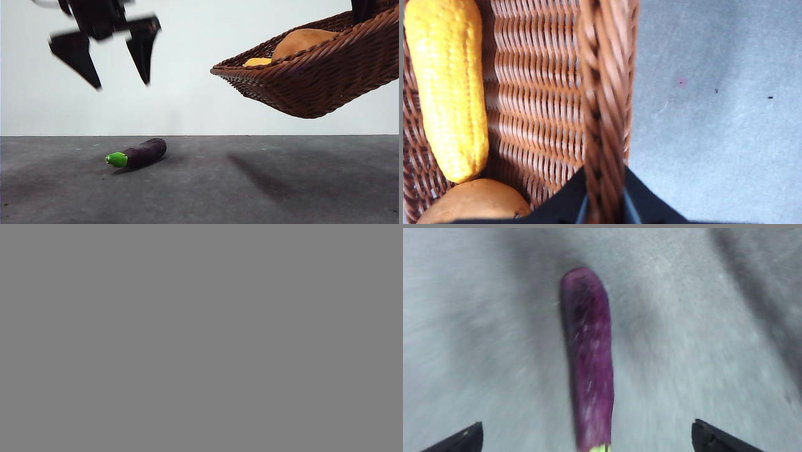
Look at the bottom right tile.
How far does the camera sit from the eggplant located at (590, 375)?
252 millimeters
